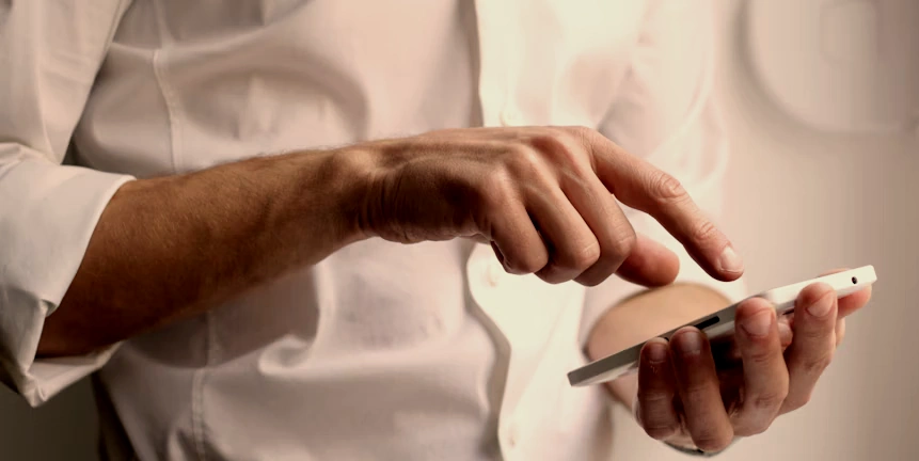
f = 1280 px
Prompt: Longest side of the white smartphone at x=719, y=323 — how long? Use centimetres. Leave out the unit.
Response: 13.0

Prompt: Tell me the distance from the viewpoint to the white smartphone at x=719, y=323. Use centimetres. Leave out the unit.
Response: 50.5

